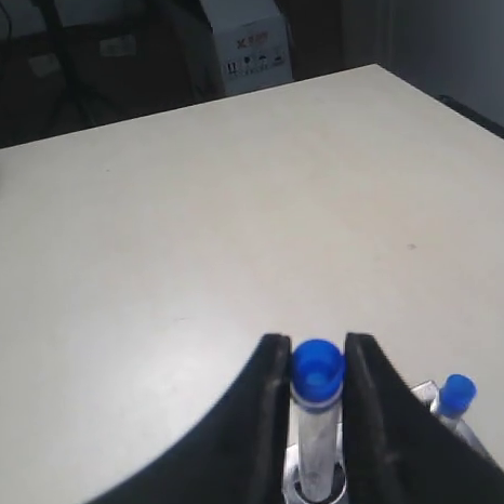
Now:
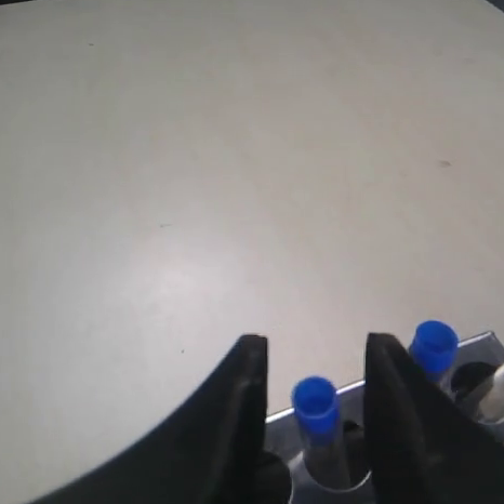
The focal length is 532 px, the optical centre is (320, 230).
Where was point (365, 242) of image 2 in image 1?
[350, 319]
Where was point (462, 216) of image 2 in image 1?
[430, 290]
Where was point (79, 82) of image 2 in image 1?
[105, 203]
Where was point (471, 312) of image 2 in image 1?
[440, 370]
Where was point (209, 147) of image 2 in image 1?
[216, 249]
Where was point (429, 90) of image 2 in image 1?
[399, 184]
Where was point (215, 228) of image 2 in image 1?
[225, 317]
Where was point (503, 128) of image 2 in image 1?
[462, 212]
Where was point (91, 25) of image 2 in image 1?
[112, 153]
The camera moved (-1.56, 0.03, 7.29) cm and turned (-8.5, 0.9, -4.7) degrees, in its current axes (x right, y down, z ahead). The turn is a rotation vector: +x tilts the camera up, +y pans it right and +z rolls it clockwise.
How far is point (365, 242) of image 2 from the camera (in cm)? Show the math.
Match in image 1: (350, 319)
Lens distortion: small
With the camera's turn undone = (350, 319) rotated by (8.5, -0.9, 4.7) degrees = (337, 241)
Shift in x = 337 - 365 = -28 px
Pixels from centre = 337 - 320 = 17 px
Depth = (focal length * move right - pixels from centre * move ahead) / shift = (532 * (-1.56) - 17 * 7.29) / (-28) = (-829.92 - 123.93) / (-28) = -953.85 / (-28) = 34.1 cm
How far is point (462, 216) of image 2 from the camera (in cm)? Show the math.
Match in image 1: (430, 290)
Lens distortion: small
With the camera's turn undone = (430, 290) rotated by (8.5, -0.9, 4.7) degrees = (419, 219)
Shift in x = 419 - 462 = -43 px
Pixels from centre = 419 - 320 = 99 px
Depth = (focal length * move right - pixels from centre * move ahead) / shift = (532 * (-1.56) - 99 * 7.29) / (-43) = (-829.92 - 721.71) / (-43) = -1551.63 / (-43) = 36.1 cm
